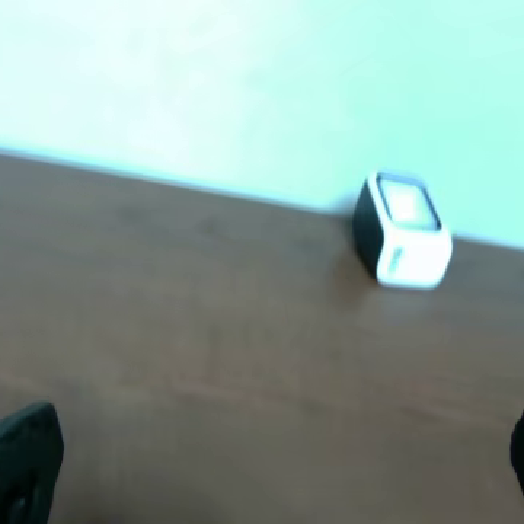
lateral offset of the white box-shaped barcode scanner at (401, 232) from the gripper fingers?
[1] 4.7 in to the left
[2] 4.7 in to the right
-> [2]
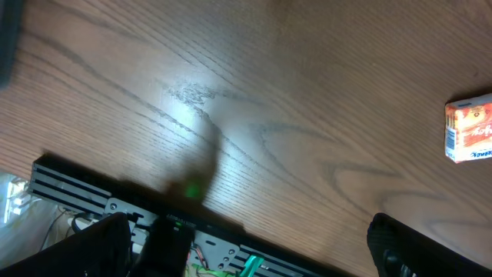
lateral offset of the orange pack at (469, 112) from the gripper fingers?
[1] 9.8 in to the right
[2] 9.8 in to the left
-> [1]
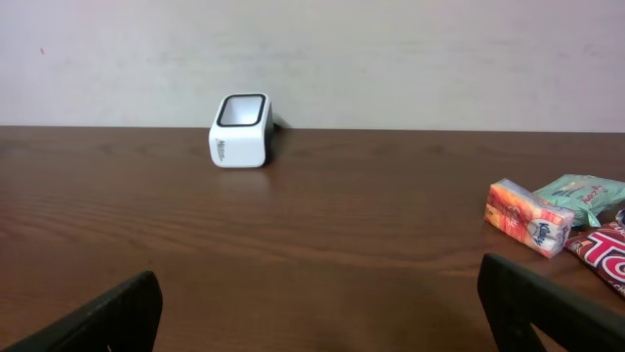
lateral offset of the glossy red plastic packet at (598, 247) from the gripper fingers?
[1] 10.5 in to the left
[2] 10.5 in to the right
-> [2]
